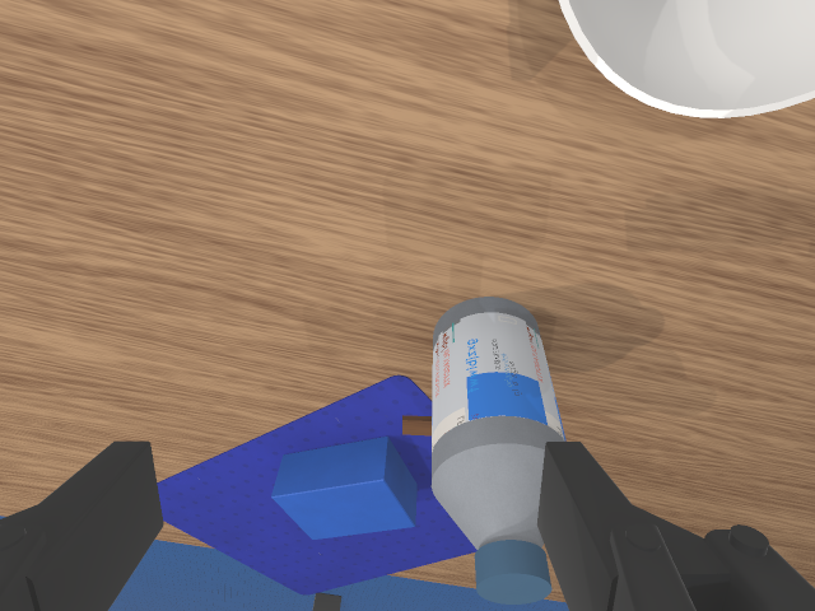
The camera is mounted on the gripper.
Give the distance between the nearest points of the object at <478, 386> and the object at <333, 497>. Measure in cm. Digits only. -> 9.0
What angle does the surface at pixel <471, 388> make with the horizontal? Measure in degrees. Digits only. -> 90
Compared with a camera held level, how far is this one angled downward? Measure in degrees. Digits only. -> 51
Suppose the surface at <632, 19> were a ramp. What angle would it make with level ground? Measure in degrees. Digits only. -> 64
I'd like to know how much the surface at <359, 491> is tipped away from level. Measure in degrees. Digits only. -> 0
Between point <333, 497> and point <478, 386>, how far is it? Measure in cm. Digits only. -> 19.0
